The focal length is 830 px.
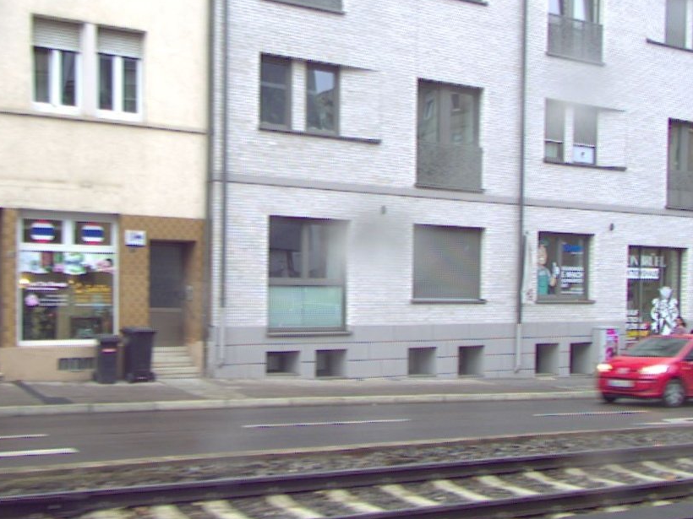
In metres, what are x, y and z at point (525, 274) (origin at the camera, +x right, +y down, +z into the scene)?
(4.52, 0.43, 22.63)

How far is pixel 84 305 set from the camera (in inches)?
645

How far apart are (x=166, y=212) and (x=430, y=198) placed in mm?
7061

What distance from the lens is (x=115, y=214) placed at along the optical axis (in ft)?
53.8

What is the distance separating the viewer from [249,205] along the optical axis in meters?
18.0

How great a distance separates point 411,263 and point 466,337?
2.37 m

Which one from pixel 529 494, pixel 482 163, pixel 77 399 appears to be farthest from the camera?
pixel 482 163

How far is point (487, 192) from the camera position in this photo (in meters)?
22.2

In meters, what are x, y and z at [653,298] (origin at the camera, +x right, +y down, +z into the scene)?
(8.95, 1.18, 26.54)

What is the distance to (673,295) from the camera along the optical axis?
27048 millimetres

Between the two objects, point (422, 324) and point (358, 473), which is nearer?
point (358, 473)

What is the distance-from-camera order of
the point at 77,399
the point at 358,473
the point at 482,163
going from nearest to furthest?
the point at 358,473
the point at 77,399
the point at 482,163

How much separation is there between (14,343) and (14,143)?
364 cm

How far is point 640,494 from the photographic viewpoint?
26.8 feet

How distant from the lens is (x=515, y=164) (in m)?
22.7

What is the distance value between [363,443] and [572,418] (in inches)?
208

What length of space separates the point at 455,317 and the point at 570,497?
13.9 metres

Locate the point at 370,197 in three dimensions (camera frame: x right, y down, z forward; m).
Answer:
(0.50, -1.36, 19.97)

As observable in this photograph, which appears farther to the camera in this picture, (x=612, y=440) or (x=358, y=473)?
(x=612, y=440)

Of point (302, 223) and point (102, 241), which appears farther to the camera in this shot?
point (302, 223)

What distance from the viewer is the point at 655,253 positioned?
26.6 meters

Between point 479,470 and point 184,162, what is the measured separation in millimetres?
10441

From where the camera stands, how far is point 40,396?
504 inches
